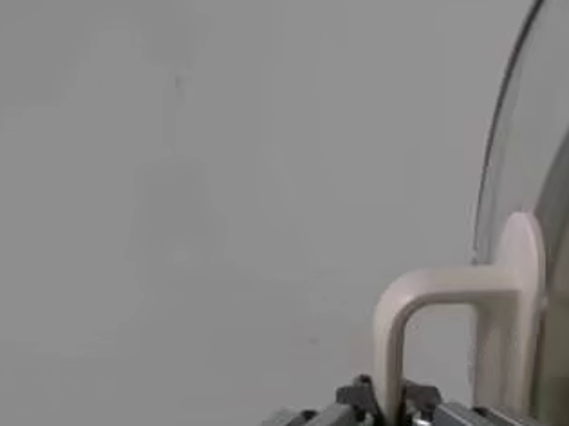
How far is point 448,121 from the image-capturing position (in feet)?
1.763

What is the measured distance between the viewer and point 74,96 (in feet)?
1.800

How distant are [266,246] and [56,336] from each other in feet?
0.690

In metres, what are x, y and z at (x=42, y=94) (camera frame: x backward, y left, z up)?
(-0.550, 0.208, 0.101)

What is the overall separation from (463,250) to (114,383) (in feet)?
1.152

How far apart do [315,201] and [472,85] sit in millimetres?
178

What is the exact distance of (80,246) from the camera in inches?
22.00

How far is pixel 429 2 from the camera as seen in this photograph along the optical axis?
1.736ft

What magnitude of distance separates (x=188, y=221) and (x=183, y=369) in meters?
0.140

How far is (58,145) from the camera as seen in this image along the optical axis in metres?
0.553

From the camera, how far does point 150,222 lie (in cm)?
55.4

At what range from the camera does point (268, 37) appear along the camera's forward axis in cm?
53.7

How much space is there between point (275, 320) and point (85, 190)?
20.6cm

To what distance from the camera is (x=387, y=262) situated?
0.550 m

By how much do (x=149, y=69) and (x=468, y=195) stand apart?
0.308m

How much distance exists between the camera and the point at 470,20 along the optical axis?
0.529 meters

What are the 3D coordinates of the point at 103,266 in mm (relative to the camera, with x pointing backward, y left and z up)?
(-559, 162, -49)

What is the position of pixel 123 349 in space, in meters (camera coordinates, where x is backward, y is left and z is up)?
(-0.564, 0.148, -0.127)
